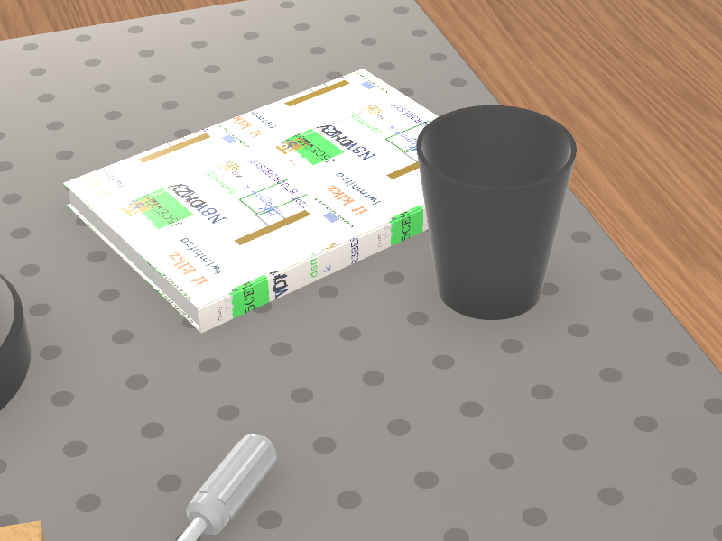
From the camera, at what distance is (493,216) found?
2.484 ft

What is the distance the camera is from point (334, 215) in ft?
2.845

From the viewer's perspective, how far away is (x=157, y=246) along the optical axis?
0.845 m

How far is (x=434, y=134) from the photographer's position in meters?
0.801

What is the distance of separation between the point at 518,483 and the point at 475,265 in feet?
0.436

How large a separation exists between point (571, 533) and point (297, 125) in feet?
1.233

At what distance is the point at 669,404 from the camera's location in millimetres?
754

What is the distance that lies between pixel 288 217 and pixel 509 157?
0.140m

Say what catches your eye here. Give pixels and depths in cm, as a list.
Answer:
- book [264,197]: 88.4 cm
- cup [490,223]: 76.1 cm

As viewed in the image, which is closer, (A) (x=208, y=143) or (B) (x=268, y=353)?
(B) (x=268, y=353)

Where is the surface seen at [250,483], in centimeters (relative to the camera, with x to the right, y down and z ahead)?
(-5.4, 10.3, 69.5)

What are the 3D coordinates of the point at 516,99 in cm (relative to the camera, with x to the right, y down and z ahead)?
(29.3, -32.2, 269.9)

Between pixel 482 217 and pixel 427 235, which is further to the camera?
pixel 427 235

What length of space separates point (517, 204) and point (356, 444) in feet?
0.495

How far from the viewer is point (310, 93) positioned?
3.233 feet

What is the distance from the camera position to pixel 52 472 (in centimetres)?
72.1

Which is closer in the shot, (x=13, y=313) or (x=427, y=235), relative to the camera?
(x=13, y=313)

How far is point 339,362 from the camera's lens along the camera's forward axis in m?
0.785
